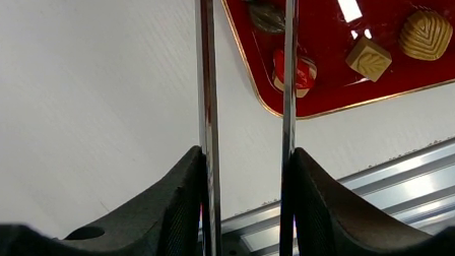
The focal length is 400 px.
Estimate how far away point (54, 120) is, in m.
0.313
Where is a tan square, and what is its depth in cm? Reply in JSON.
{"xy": [369, 59], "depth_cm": 25.5}
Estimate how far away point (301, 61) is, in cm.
26.2
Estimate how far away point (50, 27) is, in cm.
27.7
